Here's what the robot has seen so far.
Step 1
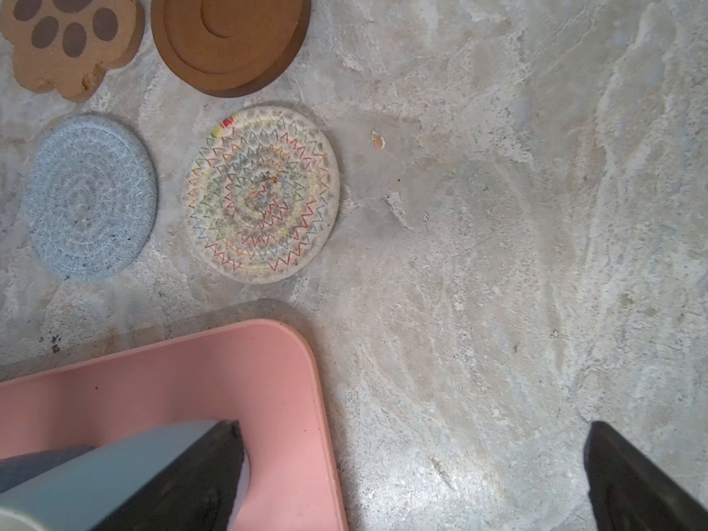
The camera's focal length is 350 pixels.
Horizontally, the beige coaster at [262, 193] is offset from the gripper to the left.
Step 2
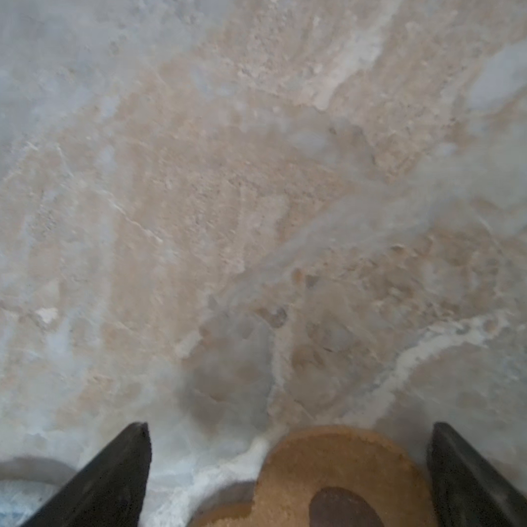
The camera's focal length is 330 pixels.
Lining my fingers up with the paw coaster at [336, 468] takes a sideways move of 18mm right.
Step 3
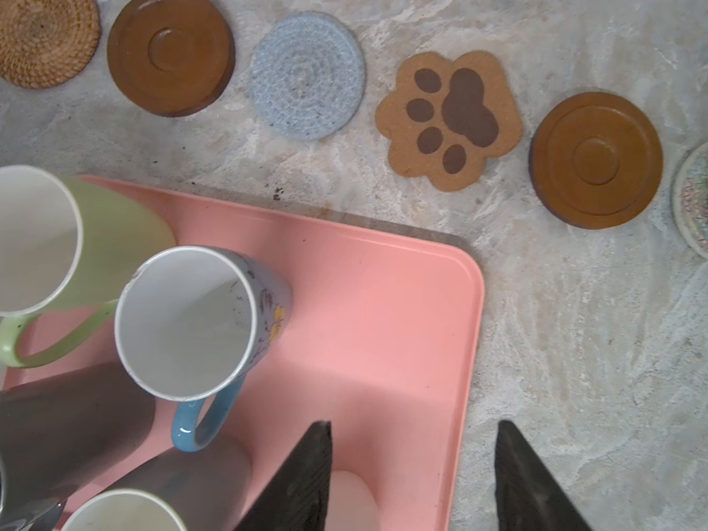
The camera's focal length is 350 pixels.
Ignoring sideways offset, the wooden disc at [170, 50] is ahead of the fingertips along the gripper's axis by 298mm.
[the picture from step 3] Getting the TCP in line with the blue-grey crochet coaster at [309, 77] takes 81mm left and 68mm up.
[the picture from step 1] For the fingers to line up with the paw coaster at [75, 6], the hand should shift 233mm left.
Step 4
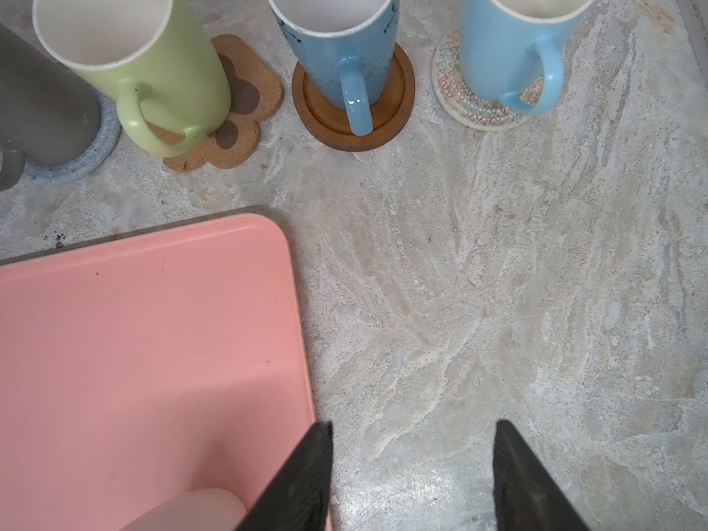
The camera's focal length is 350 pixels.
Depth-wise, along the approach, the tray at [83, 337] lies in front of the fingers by 160mm.
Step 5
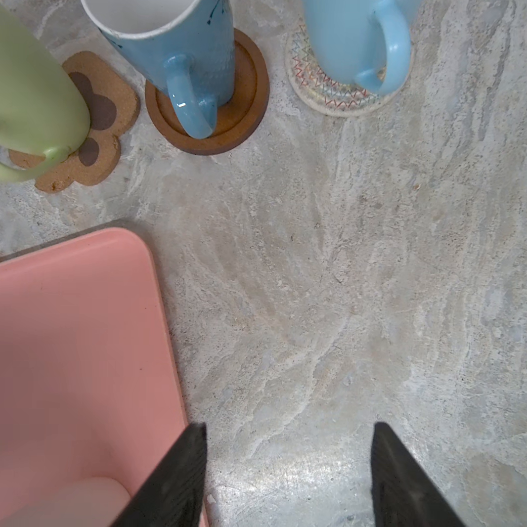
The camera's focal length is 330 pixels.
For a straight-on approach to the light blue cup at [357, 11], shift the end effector 47mm right and 118mm up.
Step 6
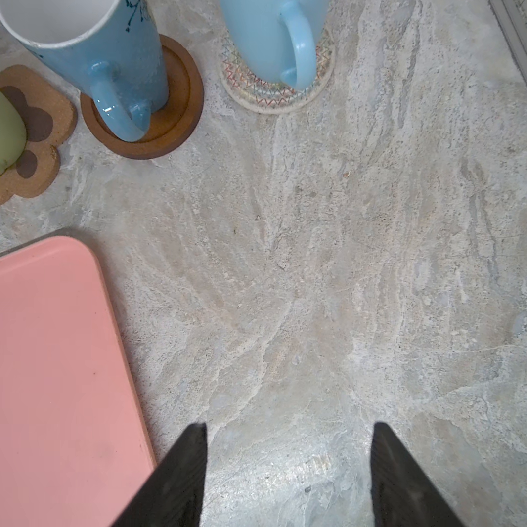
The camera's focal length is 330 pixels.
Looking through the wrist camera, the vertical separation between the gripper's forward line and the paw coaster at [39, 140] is 38mm up.
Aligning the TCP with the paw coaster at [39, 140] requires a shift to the left.
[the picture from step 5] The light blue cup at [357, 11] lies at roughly 191mm from the camera.
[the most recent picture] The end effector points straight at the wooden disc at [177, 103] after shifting 88mm left and 66mm up.
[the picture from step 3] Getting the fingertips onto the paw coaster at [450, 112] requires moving 44mm right, 42mm up and 263mm forward.
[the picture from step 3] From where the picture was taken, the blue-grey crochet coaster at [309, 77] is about 316mm away.
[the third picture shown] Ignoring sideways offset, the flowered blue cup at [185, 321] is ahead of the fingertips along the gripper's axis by 139mm.
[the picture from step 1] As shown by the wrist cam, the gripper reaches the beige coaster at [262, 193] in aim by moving up.
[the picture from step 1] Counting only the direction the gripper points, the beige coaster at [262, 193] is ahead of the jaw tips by 153mm.
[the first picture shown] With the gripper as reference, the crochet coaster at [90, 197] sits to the left.
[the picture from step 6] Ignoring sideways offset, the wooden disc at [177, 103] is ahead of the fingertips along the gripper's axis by 259mm.
